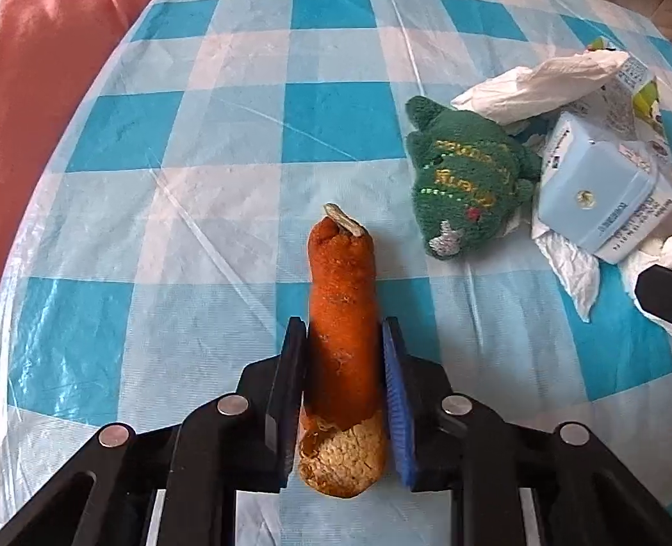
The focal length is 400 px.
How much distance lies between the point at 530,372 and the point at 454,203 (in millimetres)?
66

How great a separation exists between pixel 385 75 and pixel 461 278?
0.118 meters

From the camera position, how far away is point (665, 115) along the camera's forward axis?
189 millimetres

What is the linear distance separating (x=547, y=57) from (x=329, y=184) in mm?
184

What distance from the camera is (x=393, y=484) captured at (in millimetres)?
109

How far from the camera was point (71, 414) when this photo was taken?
0.112 m

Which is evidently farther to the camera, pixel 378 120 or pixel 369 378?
pixel 378 120

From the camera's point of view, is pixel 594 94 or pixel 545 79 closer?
pixel 545 79

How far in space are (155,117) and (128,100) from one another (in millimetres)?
27

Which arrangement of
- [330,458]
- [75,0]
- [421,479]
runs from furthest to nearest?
[75,0]
[330,458]
[421,479]

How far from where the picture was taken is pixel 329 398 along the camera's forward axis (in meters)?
0.107

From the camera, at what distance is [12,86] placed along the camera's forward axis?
0.159m

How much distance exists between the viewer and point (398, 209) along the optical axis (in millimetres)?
153

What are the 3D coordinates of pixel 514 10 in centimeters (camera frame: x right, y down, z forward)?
(13.9, -19.8, 23.1)

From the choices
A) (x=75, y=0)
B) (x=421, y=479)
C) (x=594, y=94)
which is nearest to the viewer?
(x=421, y=479)

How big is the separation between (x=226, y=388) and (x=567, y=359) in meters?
0.120

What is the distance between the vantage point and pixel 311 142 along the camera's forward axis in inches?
6.59

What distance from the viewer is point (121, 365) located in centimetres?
12.2

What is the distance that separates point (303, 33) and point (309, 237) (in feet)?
0.486

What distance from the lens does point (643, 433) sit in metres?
0.110

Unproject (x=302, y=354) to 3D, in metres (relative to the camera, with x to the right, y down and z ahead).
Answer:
(-0.009, 0.023, 0.109)

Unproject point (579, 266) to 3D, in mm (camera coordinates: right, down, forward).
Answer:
(96, 0, 135)

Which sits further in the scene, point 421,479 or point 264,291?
point 264,291
